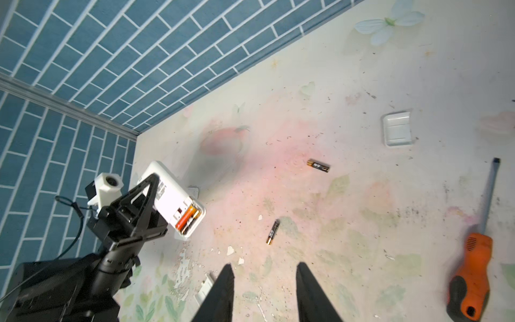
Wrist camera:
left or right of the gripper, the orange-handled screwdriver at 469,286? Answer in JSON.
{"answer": "right"}
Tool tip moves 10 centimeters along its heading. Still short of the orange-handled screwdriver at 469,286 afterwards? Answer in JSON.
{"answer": false}
